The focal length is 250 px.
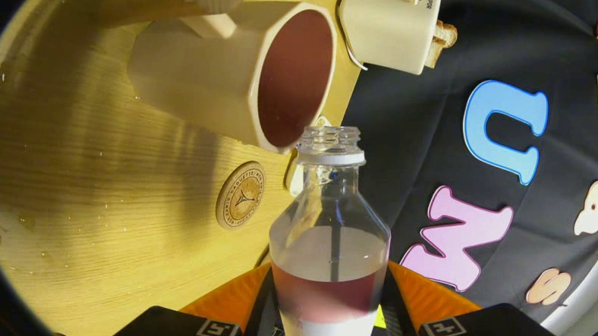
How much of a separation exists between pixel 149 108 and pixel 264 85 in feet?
0.297

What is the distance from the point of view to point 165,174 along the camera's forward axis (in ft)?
0.625

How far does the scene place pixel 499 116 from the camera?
20.84 inches

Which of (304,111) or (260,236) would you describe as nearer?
(304,111)

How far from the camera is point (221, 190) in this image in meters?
0.260

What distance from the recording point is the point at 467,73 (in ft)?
1.815

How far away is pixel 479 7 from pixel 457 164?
65.9 centimetres

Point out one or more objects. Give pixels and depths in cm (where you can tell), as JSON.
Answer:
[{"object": "small cream toaster", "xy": [393, 23], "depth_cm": 29.0}, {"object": "cup", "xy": [243, 72], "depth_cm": 7.9}, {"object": "bench", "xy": [92, 181]}, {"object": "bottle", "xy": [329, 242], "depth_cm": 10.1}, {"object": "round coaster", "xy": [240, 194], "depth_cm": 28.5}]

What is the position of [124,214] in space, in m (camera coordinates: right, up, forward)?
(-0.139, -0.042, 0.157)

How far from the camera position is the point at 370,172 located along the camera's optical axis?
0.665 metres

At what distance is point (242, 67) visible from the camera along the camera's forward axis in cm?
7.8

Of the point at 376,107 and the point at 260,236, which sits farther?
the point at 376,107

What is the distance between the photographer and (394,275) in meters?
0.114

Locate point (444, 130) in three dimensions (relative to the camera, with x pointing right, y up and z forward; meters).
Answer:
(0.395, 0.117, 0.591)

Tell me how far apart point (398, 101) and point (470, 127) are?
0.226m

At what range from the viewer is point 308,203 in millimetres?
110

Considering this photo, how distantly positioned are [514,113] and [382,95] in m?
0.423
